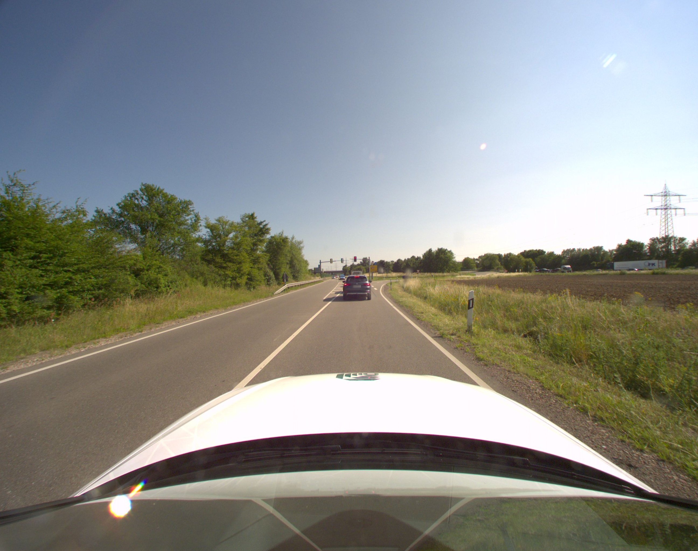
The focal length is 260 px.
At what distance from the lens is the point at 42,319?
757 centimetres

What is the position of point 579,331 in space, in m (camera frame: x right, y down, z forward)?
(4.39, 1.11, 5.08)

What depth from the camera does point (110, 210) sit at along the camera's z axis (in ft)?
52.8

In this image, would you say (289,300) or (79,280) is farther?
(289,300)

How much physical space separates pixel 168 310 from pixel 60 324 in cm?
307

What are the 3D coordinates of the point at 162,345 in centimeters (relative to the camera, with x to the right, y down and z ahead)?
(-435, 160, 594)

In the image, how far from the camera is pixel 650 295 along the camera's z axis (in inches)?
441

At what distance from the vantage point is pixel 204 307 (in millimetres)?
12109

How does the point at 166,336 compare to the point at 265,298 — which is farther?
the point at 265,298

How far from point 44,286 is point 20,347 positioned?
2.53 m

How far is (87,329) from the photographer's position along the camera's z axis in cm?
729

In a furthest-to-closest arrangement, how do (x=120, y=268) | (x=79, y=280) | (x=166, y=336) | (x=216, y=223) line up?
(x=216, y=223) > (x=120, y=268) > (x=79, y=280) > (x=166, y=336)

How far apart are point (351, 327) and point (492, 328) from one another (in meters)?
4.57

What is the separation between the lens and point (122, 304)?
30.2ft

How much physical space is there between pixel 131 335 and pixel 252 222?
17921mm

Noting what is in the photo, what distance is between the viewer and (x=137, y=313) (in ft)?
31.1

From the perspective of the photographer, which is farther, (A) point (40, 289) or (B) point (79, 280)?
(B) point (79, 280)

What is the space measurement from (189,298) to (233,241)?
404 inches

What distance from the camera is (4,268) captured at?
6.74m

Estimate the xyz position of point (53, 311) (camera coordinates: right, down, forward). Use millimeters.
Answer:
(-8234, 1027, 7163)

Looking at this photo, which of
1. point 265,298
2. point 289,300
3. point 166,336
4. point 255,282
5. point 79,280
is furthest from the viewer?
point 255,282

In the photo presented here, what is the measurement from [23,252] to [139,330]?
4025 mm

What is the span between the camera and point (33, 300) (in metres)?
6.95
